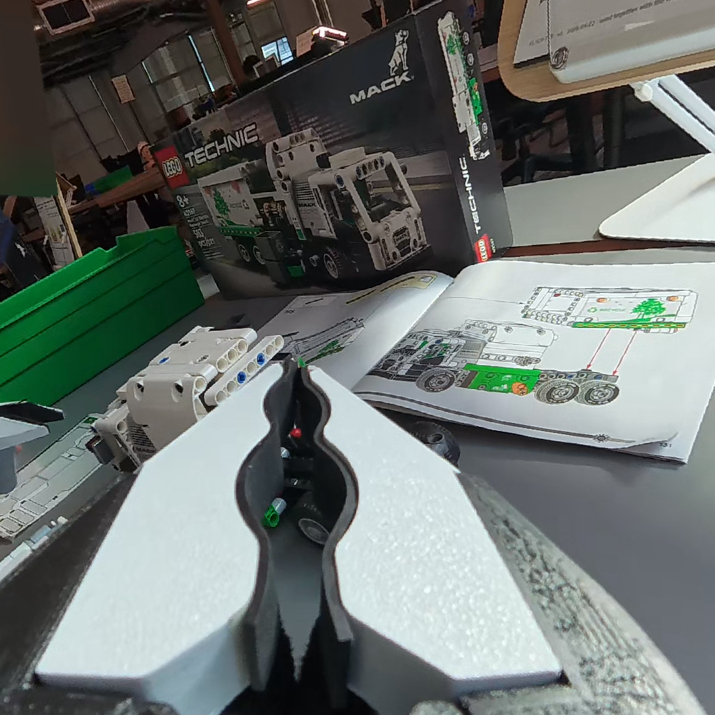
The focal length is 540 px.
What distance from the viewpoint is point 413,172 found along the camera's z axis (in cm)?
45.3

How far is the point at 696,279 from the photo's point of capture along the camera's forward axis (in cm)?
35.3

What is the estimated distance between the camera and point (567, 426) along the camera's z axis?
10.83 inches

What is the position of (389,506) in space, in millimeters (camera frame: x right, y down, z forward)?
(5, 25, 87)

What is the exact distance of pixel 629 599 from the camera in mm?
192

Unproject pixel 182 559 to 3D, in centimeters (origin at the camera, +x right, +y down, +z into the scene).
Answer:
(-2.6, 3.0, 7.3)

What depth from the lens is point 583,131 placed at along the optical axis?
191.5 cm

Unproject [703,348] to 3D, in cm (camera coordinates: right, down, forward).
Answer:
(17.2, 0.0, 29.7)

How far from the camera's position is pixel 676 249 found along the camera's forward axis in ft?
1.31

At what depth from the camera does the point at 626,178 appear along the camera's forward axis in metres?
0.55

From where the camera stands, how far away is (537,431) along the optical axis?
277mm

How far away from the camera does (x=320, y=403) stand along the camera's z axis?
11.7 cm
